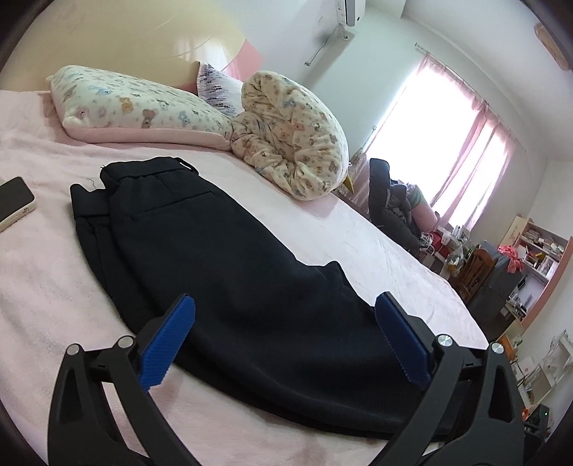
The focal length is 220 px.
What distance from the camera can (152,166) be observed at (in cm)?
24.1

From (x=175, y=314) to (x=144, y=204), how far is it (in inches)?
6.27

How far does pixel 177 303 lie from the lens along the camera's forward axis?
93 mm

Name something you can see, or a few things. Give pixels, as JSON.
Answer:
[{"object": "bed", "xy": [43, 280]}]

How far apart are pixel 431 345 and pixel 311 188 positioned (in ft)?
2.035

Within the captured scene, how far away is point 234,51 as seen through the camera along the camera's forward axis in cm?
86.9

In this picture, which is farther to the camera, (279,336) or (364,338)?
(364,338)

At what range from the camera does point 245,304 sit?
0.182 metres

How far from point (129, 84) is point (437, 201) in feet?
8.852

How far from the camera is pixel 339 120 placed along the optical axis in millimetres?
2177

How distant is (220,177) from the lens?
0.474 m

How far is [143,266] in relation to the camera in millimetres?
150

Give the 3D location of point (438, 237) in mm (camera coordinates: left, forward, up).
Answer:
(-1579, 1878, -31)

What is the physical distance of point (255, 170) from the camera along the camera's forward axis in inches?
28.08

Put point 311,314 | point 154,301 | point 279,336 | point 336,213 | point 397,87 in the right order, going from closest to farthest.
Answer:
point 154,301, point 279,336, point 311,314, point 336,213, point 397,87

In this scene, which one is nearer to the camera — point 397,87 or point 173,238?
point 173,238

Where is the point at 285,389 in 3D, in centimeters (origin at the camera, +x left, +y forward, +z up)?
(0.0, 12.4, -10.5)

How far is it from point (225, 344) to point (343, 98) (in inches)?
103.49
